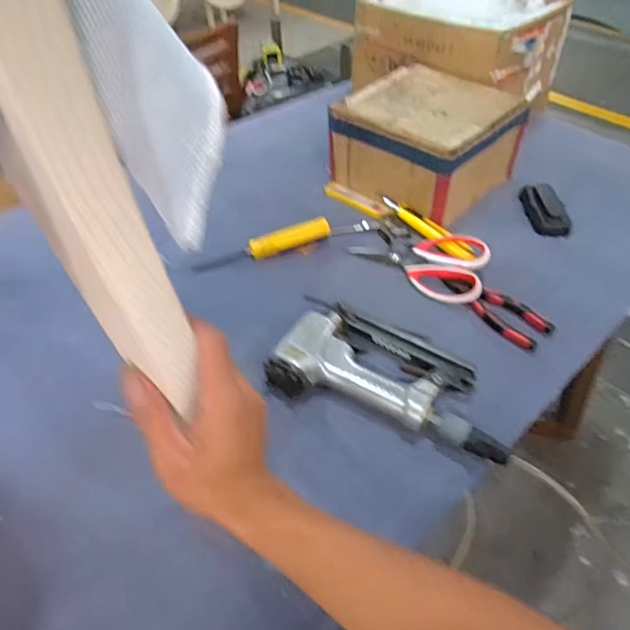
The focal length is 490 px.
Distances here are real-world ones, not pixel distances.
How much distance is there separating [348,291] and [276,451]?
0.25 meters

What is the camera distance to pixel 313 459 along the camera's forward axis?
0.48m

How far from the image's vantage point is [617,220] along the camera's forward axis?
3.066 feet

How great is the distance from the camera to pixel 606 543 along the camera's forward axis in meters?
1.16

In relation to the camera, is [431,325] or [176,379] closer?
[176,379]

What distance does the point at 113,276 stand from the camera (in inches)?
9.85

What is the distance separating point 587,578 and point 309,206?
988mm

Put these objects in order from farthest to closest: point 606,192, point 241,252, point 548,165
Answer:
1. point 548,165
2. point 606,192
3. point 241,252

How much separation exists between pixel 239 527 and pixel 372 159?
56.9 centimetres

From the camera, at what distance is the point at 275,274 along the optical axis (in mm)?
673

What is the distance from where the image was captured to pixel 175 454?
1.005 feet

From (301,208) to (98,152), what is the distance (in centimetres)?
56.9

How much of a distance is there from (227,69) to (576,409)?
129.0 cm

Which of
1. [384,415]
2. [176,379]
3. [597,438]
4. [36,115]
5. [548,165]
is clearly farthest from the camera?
[597,438]

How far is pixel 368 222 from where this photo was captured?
2.386 feet

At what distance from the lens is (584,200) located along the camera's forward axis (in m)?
1.00

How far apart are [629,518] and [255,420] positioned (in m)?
1.26

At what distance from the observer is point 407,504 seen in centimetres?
47.4

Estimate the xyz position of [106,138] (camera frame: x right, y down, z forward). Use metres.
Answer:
(-0.093, -0.079, 0.220)

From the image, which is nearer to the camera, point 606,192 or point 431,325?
point 431,325

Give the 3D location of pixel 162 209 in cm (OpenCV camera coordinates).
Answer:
(-8.5, -5.9, 27.4)

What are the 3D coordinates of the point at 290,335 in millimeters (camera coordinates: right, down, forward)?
(-27, 22, 544)
